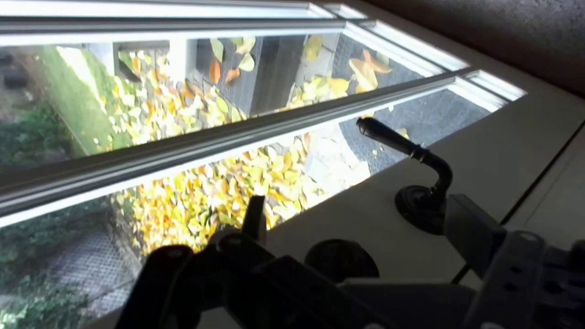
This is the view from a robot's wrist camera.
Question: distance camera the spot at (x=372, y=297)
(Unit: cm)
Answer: 9.1 cm

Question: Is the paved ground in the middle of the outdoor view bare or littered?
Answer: It is littered with many scattered yellow and orange pieces.

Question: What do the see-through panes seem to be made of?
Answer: The panes seem to be made of clear glass.

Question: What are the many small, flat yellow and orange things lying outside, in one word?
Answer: Leaves

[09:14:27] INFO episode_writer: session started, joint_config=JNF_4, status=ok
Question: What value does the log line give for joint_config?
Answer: The log line gives joint_config as JNF_4.

